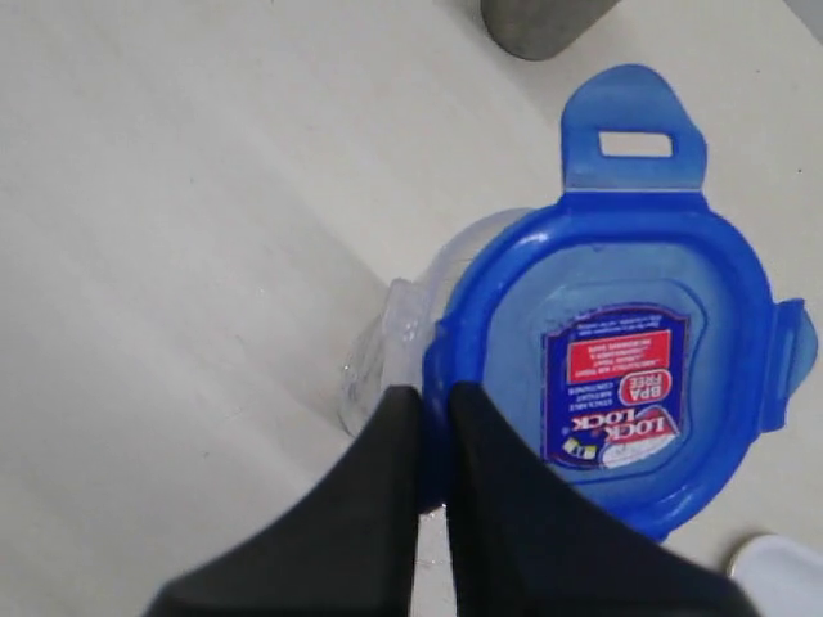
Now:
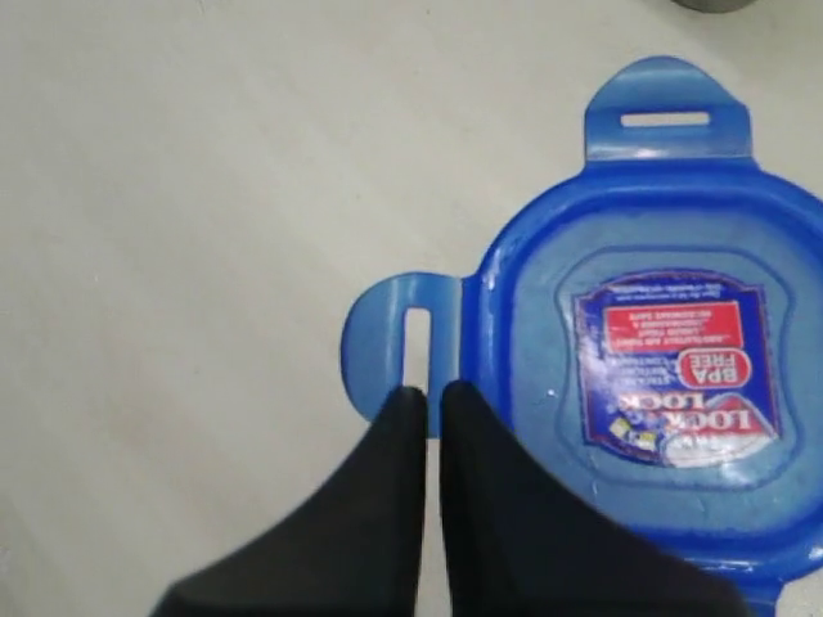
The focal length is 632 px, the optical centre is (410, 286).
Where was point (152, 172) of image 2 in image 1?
out of view
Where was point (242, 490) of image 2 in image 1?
[46, 506]
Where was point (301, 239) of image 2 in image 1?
[124, 229]
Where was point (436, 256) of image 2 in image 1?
[275, 257]
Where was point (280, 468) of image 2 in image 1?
[94, 479]
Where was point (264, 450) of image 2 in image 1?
[74, 460]
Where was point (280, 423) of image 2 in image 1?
[95, 430]
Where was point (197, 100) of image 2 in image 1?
out of view
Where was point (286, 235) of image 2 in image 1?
[105, 223]
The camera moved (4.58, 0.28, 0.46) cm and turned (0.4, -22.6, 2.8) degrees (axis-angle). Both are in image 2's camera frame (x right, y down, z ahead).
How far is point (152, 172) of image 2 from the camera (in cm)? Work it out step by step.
In image 1: out of view, so can't triangulate
Depth by eye ≈ 34.0 cm
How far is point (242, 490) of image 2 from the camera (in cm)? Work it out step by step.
In image 1: (46, 506)
Lens distortion: small
Without the rotation = (46, 506) rotated by (-0.4, 22.6, -2.8) degrees = (337, 493)
Parallax in x = 337 - 242 = 95 px
Pixels from centre = 337 - 410 = -73 px
Depth = (focal length · move right - pixels from centre · move ahead) / parallax = (632 · 4.58 - (-73) · 0.46) / 95 = (2894.56 - (-33.58)) / 95 = 2928.14 / 95 = 30.8 cm
